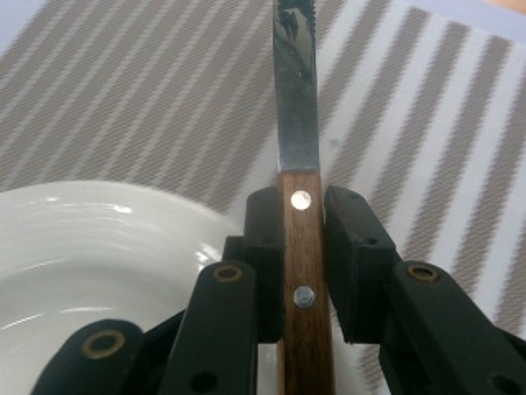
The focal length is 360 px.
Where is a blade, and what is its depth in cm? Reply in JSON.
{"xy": [290, 97], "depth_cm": 10.1}
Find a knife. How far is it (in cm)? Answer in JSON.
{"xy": [306, 366], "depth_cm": 7.9}
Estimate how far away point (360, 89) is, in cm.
18.7
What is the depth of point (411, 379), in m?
0.063
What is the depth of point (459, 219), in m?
0.168
